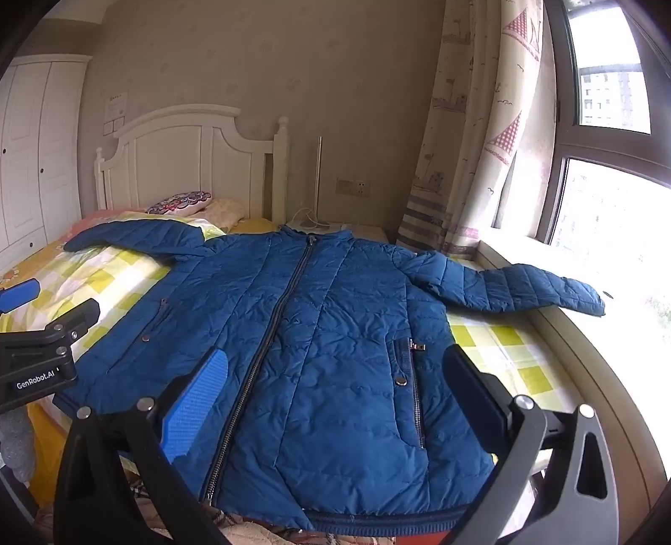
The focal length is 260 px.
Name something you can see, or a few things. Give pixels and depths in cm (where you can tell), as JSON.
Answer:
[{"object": "bright window sill", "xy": [589, 335]}, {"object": "zip pocket", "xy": [414, 395], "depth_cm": 27.3}]

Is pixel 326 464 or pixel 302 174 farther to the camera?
pixel 302 174

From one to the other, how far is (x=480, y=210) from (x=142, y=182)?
1.848 metres

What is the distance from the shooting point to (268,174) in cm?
129.1

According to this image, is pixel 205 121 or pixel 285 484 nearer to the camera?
pixel 285 484

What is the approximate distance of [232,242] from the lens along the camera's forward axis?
628mm

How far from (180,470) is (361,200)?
138.2 cm

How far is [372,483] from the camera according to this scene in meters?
0.166

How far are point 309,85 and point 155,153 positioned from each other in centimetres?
102.6

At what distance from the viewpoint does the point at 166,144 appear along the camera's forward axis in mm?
1196

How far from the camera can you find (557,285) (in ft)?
1.325

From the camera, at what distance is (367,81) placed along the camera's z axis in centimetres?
107.5

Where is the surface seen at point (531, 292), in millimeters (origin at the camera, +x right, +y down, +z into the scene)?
(393, 38, 412)

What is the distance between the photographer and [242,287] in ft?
1.448

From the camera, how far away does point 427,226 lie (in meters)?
1.057

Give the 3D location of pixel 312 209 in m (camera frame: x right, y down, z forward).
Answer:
(-0.125, -0.341, 1.387)

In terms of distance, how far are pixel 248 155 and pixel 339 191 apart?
53.4cm

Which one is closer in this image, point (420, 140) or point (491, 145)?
point (491, 145)
